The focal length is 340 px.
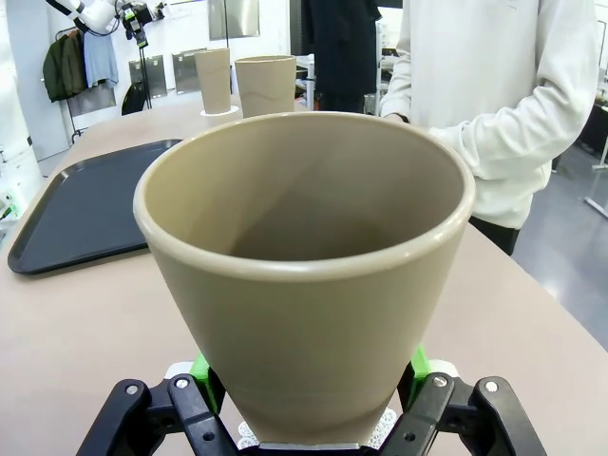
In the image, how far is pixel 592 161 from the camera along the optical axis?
2.981 m

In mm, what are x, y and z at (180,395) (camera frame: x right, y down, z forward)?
(-37, 46, 87)

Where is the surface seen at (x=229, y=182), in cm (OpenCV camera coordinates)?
(-2.6, -1.8, 11.0)

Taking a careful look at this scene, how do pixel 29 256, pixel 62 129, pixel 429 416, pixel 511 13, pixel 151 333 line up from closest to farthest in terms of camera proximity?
pixel 429 416 < pixel 151 333 < pixel 29 256 < pixel 511 13 < pixel 62 129

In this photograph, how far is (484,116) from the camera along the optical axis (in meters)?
0.466

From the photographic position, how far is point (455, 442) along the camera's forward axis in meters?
0.170

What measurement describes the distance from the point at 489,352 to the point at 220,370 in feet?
0.707

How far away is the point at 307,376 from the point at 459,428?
54 mm

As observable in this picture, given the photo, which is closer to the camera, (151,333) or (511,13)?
(151,333)

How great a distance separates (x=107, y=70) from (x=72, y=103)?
0.617m

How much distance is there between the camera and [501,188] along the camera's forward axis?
50.9 centimetres

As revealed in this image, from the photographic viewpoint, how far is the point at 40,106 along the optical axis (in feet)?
9.445

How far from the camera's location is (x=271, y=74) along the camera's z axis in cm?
40.9

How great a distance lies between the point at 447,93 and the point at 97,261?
59.0 centimetres

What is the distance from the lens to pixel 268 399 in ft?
0.278

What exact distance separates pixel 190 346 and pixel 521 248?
79.62 inches

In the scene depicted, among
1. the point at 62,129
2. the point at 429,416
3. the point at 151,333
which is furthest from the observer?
the point at 62,129

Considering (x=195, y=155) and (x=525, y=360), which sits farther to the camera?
(x=525, y=360)

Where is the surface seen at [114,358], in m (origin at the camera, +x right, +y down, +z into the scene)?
(-0.149, 0.093, 0.225)

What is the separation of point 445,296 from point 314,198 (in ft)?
0.660

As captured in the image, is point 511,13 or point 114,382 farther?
point 511,13

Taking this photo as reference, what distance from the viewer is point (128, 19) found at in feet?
2.305

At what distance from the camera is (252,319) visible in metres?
0.060
